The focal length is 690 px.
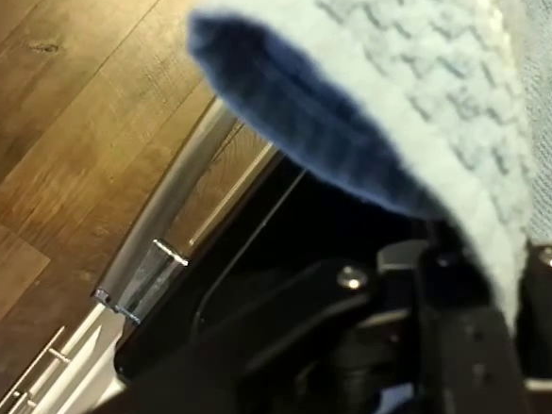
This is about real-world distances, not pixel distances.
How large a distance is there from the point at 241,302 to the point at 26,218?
3.048 ft

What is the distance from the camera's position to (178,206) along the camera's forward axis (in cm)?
49.6

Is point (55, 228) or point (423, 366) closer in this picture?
point (423, 366)

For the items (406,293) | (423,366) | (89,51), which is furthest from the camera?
(89,51)

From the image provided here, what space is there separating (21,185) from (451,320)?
49.42 inches

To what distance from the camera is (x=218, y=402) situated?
0.309 ft

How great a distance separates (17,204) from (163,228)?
85.0 cm

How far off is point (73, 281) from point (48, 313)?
6.8 cm

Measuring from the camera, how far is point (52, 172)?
4.173ft

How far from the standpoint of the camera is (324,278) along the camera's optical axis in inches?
4.76

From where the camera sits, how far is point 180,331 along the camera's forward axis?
1.437 feet

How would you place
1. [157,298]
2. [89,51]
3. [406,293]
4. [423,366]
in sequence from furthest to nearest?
[89,51]
[157,298]
[406,293]
[423,366]

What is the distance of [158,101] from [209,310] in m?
0.916

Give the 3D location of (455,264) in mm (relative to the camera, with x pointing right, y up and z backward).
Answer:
(33, -11, -125)

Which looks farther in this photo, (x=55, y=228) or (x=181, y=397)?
(x=55, y=228)

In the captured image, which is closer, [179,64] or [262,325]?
[262,325]

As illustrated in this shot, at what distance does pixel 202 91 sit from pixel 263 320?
4.047 feet

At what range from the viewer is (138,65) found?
1291 millimetres

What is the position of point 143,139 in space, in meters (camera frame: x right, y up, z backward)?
(-0.240, 0.126, -1.297)

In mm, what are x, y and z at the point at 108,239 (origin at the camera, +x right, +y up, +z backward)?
(-301, -57, -1292)

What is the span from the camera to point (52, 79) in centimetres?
126.6

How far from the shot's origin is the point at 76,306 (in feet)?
4.229

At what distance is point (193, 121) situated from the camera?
4.306 ft
